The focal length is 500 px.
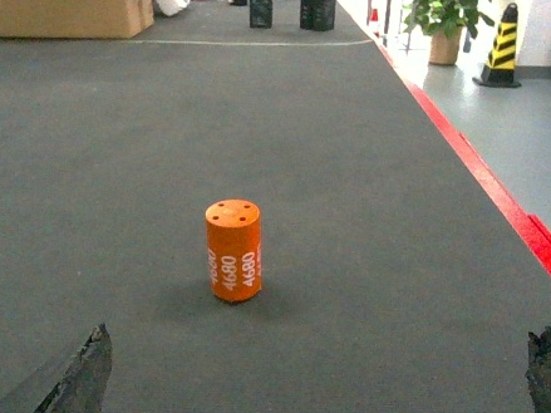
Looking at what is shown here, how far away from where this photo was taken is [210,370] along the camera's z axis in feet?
1.189

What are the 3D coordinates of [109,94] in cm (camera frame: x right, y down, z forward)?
(-32.8, -22.0, 98.5)

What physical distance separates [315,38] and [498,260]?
1.171 m

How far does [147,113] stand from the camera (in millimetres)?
887

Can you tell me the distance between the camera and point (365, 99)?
0.973m

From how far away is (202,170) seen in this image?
0.682m

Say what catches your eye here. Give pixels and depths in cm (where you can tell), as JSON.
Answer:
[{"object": "yellow-and-black striped cone", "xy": [502, 44]}, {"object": "orange cap", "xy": [234, 250], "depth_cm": 40.3}]

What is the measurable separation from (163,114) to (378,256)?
53.7cm

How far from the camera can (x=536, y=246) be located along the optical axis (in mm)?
512

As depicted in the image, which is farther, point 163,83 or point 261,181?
point 163,83

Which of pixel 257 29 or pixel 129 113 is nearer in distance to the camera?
pixel 129 113

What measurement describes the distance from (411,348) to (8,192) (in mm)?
508

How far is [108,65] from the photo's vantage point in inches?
47.02

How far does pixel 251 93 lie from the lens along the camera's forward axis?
39.45 inches

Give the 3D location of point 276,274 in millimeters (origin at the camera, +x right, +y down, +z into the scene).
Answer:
(1, 63, 467)

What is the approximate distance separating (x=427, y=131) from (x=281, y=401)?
0.605m

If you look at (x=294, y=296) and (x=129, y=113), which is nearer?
(x=294, y=296)

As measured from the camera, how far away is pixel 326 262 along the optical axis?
1.595 feet
